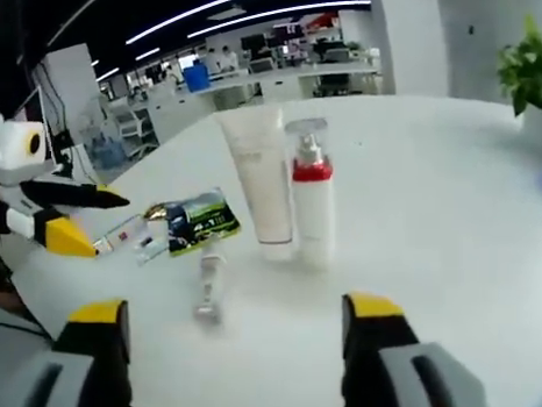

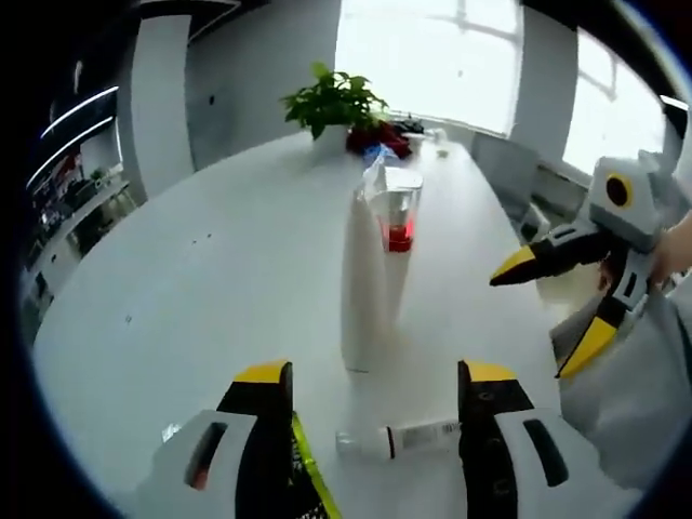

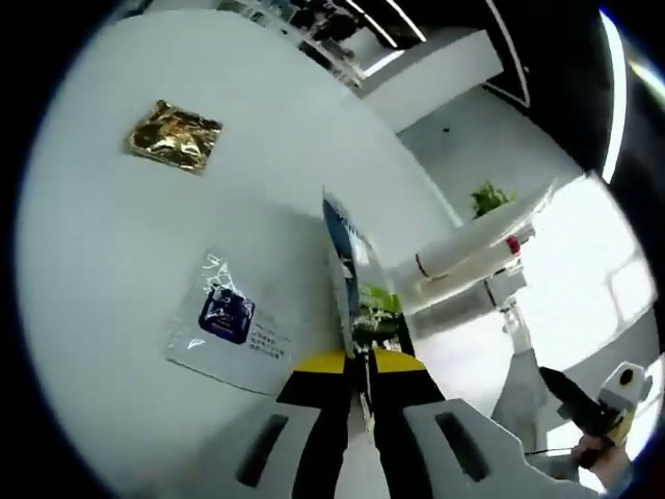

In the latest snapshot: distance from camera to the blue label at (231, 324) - 8 cm
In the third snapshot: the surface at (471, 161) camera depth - 234 cm
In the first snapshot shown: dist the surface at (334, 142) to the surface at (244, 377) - 53 cm
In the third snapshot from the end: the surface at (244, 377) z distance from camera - 18 cm
